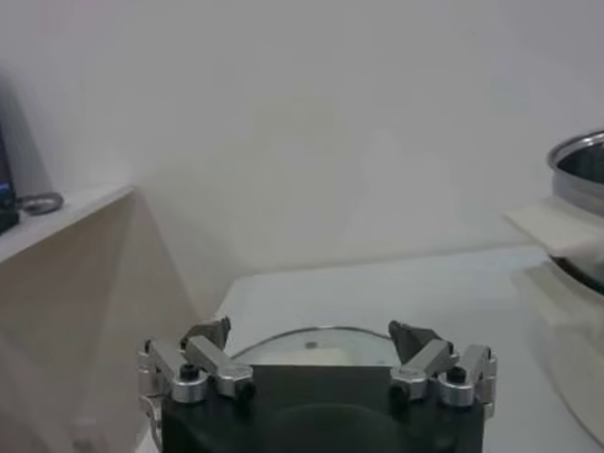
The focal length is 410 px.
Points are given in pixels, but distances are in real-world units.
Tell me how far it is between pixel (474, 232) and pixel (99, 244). My estimate is 69.8cm.
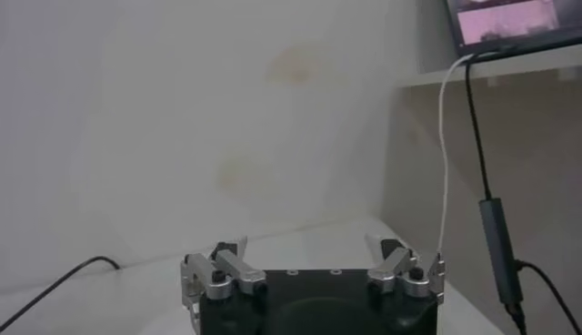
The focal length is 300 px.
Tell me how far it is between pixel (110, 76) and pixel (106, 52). My estimate is 3.9cm.
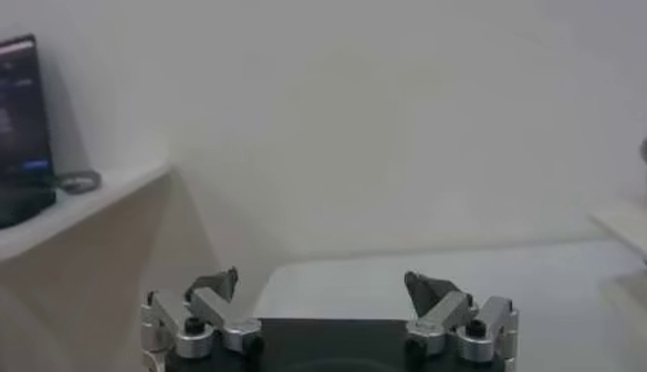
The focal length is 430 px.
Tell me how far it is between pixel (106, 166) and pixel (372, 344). My estimate is 74.3cm.
